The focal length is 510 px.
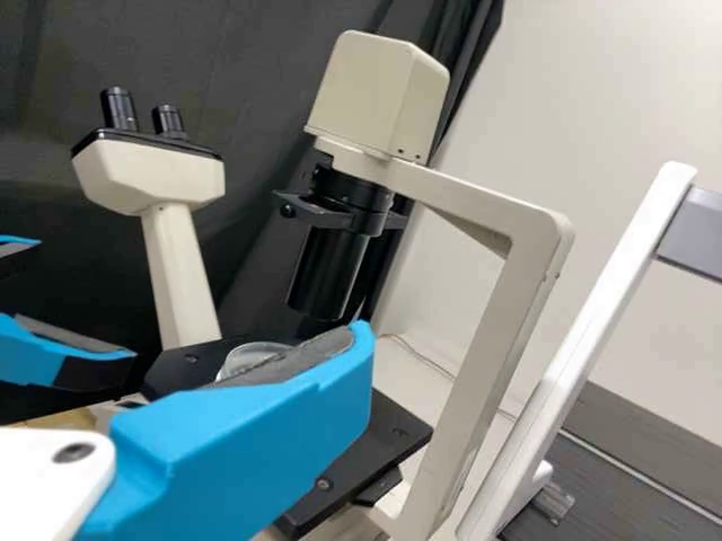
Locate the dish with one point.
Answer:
[253, 356]

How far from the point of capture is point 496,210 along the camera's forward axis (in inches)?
11.11

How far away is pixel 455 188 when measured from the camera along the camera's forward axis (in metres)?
0.29

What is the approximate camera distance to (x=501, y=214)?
0.28 metres
